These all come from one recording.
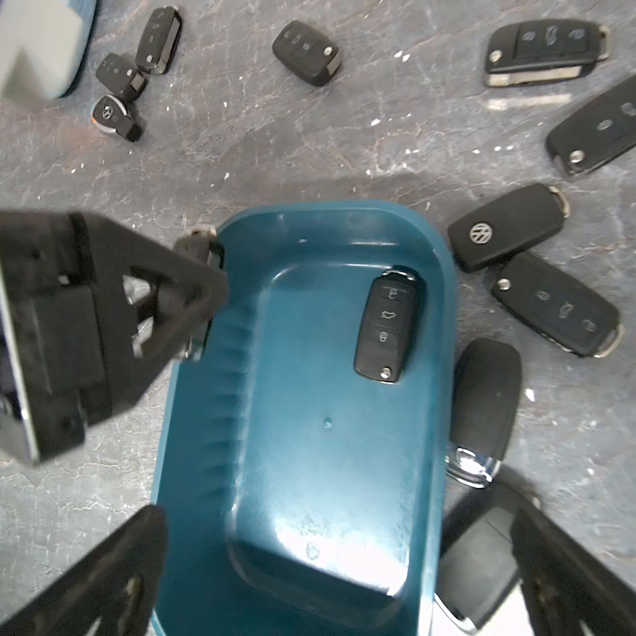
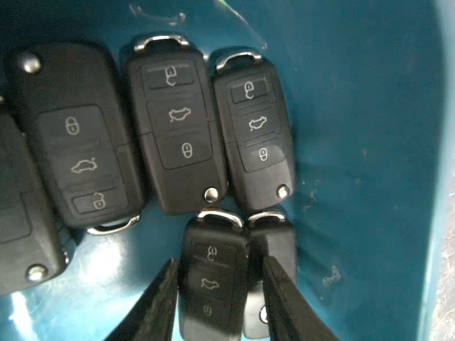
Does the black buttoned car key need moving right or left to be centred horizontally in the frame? right
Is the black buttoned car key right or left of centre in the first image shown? right
